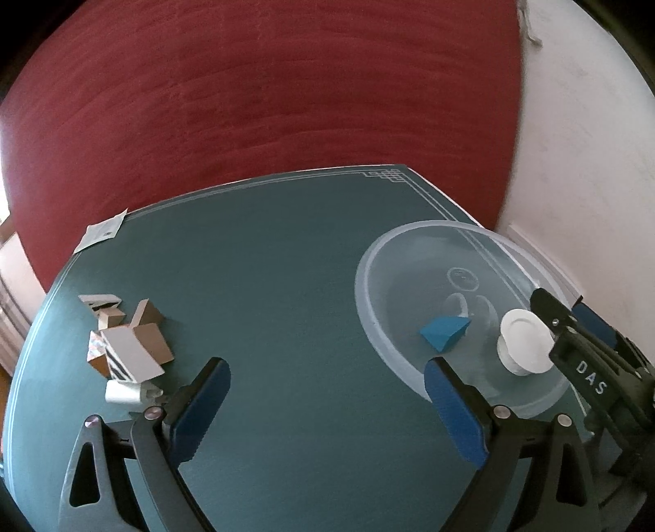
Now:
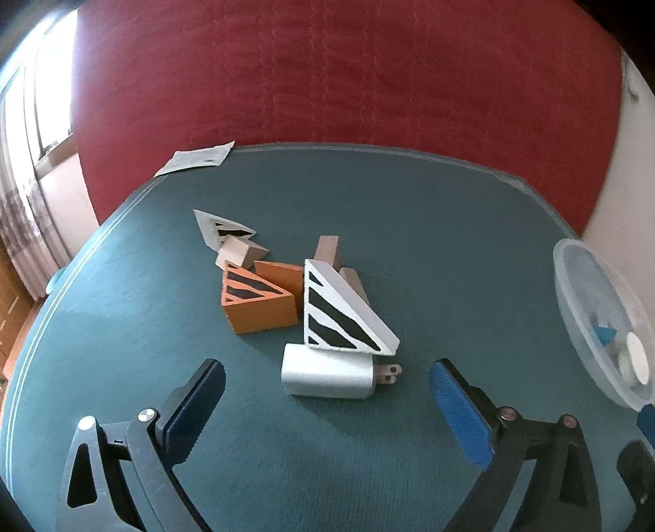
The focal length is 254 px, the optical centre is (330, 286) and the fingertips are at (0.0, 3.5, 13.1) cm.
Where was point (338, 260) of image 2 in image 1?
[149, 317]
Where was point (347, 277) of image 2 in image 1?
[136, 332]
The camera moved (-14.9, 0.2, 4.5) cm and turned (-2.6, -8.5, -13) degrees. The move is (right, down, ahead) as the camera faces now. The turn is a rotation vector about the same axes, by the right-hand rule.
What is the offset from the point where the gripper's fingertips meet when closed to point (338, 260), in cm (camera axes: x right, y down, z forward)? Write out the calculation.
In image 1: (149, 317)
Lens distortion: too large to triangulate
Estimated depth ≈ 17.1 cm
Right of the camera = (x - centre x) * depth / focal length = (338 - 330) * 17.1 / 254 = 0.5 cm
Down from the camera = (y - centre y) * depth / focal length = (260 - 286) * 17.1 / 254 = -1.8 cm
From the fingertips = (right, down, depth) - fingertips = (0.5, -1.8, 17.1) - (0.0, 3.5, 13.1) = (0.5, -5.3, 4.0) cm
Would closing now pinch that exact spot? no
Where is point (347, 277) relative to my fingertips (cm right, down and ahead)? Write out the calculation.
In image 1: (136, 332)
Lens distortion: too large to triangulate
Estimated depth ≈ 14.9 cm
Right of the camera = (x - centre x) * depth / focal length = (347 - 330) * 14.9 / 254 = 1.0 cm
Down from the camera = (y - centre y) * depth / focal length = (277 - 286) * 14.9 / 254 = -0.5 cm
From the fingertips = (right, down, depth) - fingertips = (1.0, -0.5, 14.9) - (0.0, 3.5, 13.1) = (1.0, -4.0, 1.8) cm
Would closing now pinch that exact spot? no
